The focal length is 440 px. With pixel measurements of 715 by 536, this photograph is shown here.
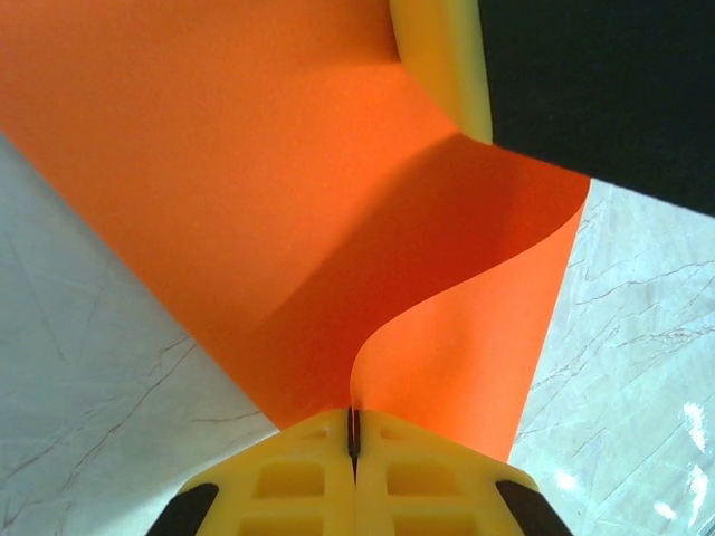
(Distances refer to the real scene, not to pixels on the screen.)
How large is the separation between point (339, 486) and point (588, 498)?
0.160 meters

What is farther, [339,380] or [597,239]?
[597,239]

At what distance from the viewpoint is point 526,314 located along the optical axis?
13.0cm

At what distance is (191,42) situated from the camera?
0.073 meters

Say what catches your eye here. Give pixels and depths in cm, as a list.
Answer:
- orange sheet (279, 201): 8.7 cm

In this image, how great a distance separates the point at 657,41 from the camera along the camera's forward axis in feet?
0.149

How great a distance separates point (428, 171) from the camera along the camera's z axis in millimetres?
102

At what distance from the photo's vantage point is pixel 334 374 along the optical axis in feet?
0.337

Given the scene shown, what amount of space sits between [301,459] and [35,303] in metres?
0.051

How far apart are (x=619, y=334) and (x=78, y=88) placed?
17.3cm

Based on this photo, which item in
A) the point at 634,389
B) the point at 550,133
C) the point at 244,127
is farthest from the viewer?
the point at 634,389

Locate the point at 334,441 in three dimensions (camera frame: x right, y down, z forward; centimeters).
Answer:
(-0.3, 3.0, 7.5)

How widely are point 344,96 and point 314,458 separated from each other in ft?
0.222

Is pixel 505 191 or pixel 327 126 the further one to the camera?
pixel 505 191

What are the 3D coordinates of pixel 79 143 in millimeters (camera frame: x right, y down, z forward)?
(-43, -20, 69)

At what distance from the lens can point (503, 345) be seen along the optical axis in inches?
5.03

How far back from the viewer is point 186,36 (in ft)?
0.237

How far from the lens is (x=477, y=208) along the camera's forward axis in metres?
0.111
